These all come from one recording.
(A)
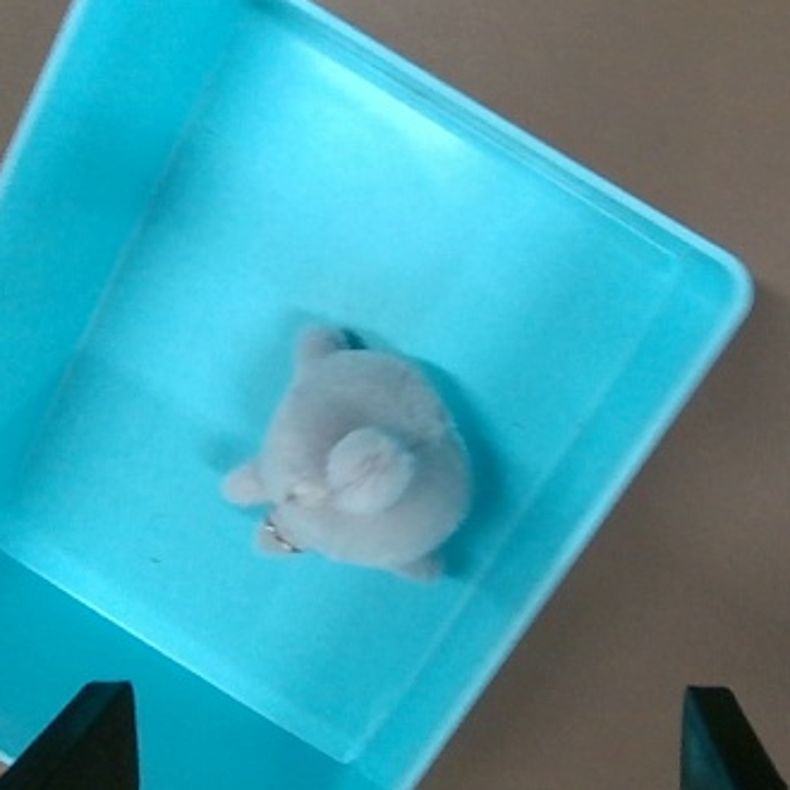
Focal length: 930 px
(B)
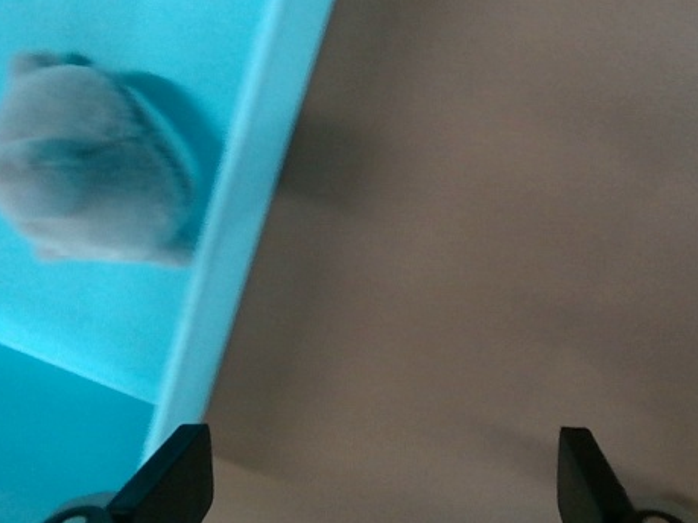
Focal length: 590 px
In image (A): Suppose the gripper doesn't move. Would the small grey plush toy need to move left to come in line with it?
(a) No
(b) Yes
a
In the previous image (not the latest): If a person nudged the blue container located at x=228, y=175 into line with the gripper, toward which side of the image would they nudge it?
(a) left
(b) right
b
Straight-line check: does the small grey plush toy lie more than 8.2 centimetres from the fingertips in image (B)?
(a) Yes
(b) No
a
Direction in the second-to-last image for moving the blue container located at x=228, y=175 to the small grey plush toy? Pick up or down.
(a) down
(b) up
a
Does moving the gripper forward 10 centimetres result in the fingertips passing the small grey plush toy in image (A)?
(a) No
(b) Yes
a
